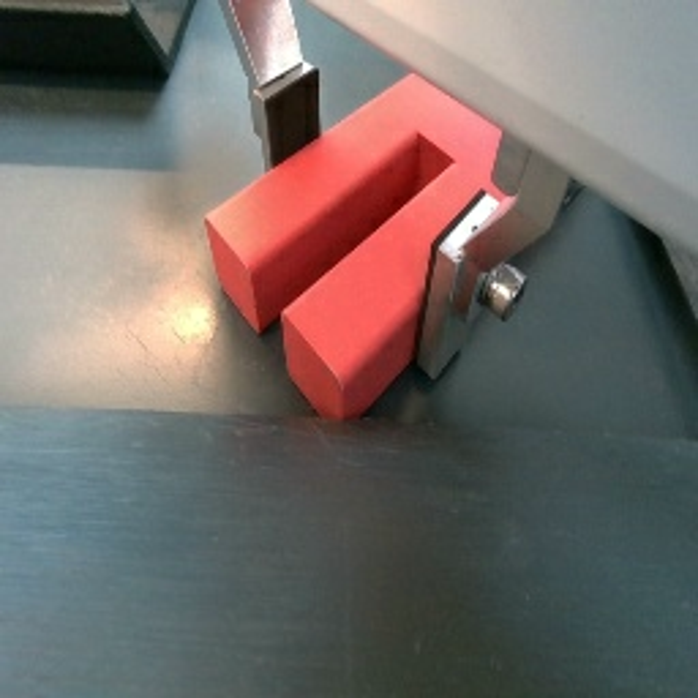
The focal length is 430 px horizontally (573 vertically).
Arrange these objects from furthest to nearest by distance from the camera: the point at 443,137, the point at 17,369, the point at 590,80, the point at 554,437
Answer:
the point at 443,137 → the point at 17,369 → the point at 554,437 → the point at 590,80

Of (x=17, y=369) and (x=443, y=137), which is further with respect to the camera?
(x=443, y=137)

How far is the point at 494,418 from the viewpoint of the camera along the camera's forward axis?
0.426 ft

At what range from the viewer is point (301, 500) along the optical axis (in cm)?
7.9

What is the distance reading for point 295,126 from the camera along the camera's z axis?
0.492ft

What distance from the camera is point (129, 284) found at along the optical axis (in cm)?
14.9

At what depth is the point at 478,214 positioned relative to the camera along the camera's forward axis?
0.362ft

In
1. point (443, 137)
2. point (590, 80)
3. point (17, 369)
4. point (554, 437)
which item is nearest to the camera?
point (590, 80)

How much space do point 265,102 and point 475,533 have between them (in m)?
0.12

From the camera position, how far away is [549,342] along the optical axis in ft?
0.47

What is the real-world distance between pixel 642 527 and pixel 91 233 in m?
0.18

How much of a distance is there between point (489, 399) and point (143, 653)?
110 millimetres

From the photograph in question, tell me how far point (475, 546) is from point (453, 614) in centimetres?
1.4

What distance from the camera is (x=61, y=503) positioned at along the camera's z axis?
7.4 cm

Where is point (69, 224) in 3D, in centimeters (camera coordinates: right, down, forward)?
(-10.3, -3.5, 16.1)

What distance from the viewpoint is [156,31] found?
0.21 meters

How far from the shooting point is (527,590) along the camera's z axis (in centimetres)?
6.1

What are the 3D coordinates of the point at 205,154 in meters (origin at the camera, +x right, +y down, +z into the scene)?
(-0.058, -0.063, 0.181)

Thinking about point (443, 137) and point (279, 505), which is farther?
point (443, 137)

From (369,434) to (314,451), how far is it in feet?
0.06

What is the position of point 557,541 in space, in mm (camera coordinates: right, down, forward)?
(36, 24, 71)

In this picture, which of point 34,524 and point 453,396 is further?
point 453,396
